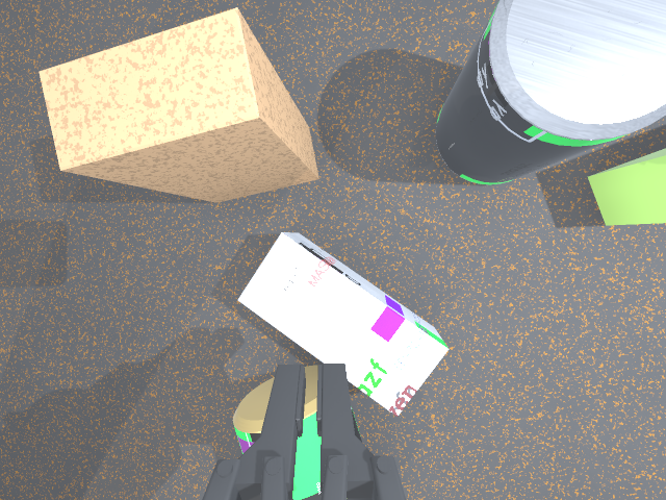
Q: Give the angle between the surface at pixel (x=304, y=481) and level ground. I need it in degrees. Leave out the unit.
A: 14
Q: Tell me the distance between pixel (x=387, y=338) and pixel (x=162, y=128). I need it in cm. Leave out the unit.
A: 15
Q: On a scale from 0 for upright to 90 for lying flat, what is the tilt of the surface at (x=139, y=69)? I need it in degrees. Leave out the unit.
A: 90
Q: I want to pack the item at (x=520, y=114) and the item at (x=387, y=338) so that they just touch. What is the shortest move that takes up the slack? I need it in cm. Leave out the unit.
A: 10
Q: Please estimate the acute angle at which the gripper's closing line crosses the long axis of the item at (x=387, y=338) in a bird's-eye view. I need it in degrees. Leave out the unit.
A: 35
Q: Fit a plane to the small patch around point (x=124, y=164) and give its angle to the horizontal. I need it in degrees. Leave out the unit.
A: 90
